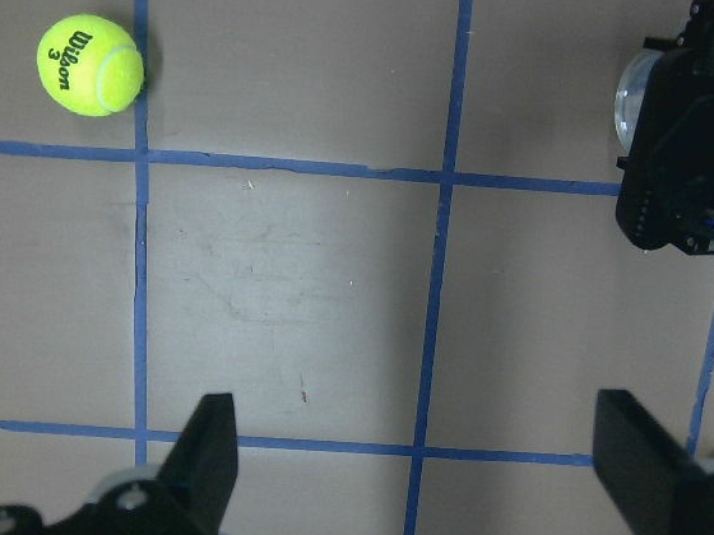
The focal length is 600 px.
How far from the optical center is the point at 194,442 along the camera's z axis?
0.120 metres

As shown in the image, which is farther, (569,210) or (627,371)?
(627,371)

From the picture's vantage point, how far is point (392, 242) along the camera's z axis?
474 millimetres

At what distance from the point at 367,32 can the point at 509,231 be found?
0.614 ft

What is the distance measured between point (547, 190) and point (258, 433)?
12.32 inches

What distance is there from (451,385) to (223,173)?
254mm

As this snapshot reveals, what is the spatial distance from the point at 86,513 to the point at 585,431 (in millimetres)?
490

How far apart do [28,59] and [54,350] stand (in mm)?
229

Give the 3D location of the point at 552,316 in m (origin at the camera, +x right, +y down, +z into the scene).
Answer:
(0.161, 0.040, 0.488)

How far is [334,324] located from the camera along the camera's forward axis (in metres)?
0.490

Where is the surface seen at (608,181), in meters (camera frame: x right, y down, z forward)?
(0.198, -0.068, 0.463)

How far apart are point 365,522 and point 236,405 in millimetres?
157

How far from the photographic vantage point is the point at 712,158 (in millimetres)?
273

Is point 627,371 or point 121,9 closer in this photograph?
point 121,9

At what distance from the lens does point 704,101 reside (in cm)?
27.7

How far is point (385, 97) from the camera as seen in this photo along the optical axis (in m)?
0.449

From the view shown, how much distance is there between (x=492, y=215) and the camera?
469 millimetres

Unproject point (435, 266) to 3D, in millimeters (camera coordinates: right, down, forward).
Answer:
(63, -1, 479)

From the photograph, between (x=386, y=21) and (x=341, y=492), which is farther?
(x=341, y=492)

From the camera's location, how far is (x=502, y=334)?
19.37 inches

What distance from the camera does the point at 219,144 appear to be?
457mm
